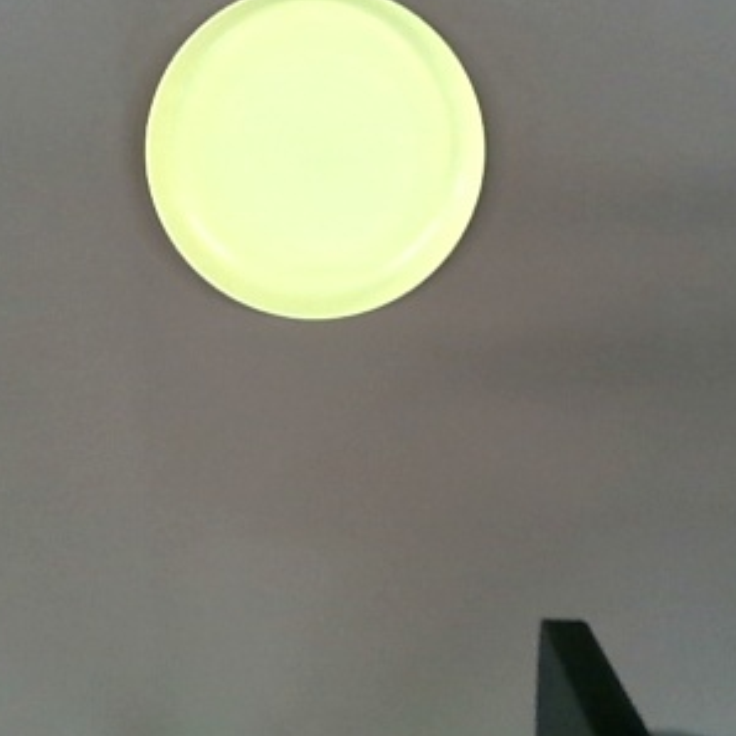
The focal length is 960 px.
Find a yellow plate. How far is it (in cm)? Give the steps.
Position in the image: (314, 124)
Opposite edges: (146, 150), (482, 150)
Size in pixels = 482 - 146 = 336 px
Physical size ≈ 18.5 cm
Depth = focal length * physical size / size in pixels = 960 * 18.5 / 336 = 52.9 cm
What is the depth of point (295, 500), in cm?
60.4
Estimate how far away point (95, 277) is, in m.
0.558
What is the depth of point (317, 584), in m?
0.623
